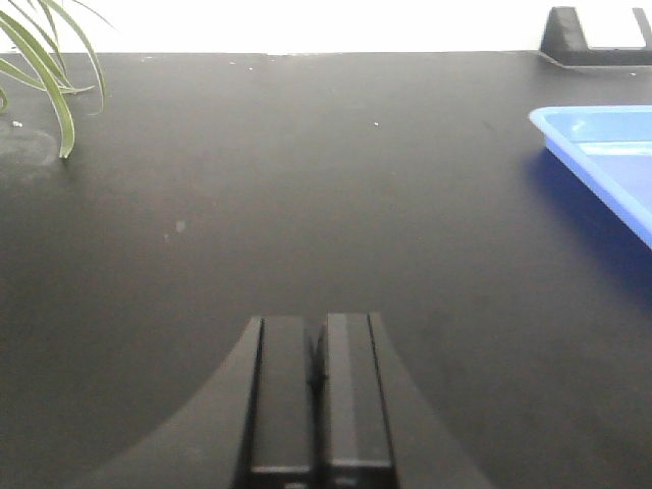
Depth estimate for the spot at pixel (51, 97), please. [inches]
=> 19.7
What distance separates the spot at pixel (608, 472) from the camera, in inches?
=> 9.1
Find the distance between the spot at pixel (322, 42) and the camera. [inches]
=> 31.7
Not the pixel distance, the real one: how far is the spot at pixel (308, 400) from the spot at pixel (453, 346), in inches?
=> 8.9
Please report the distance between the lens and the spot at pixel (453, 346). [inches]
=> 11.6
